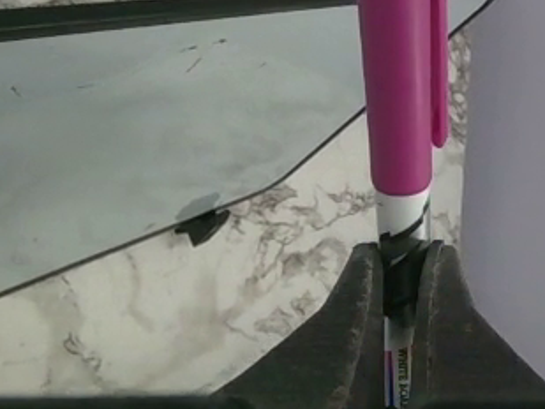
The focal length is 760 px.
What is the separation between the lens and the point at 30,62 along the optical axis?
193mm

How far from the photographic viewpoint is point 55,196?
0.967ft

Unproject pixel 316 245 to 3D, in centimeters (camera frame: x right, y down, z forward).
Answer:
(3.6, 3.2, 60.4)

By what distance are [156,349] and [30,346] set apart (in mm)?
83

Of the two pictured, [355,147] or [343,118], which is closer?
[343,118]

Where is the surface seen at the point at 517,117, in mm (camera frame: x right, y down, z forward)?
(269, -96, 807)

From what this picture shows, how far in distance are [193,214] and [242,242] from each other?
0.292 ft

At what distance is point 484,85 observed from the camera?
2.729 feet

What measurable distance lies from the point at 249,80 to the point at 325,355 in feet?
0.698

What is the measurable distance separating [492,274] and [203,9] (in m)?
0.678

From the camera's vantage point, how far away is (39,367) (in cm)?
42.4

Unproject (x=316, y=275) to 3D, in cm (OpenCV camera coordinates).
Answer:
(3.6, 5.5, 60.7)

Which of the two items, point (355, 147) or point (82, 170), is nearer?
point (82, 170)

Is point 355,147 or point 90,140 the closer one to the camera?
point 90,140

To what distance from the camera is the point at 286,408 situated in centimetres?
7.4

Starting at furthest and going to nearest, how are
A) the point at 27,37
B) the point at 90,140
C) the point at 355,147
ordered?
1. the point at 355,147
2. the point at 90,140
3. the point at 27,37

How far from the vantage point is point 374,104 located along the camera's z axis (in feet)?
0.412

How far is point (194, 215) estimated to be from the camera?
1.536 feet

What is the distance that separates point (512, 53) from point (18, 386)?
60.9 cm

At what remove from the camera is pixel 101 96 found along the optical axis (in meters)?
0.234

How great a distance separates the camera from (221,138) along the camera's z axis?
1.125 ft

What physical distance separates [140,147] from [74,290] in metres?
0.165

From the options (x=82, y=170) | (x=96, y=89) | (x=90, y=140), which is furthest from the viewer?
(x=82, y=170)
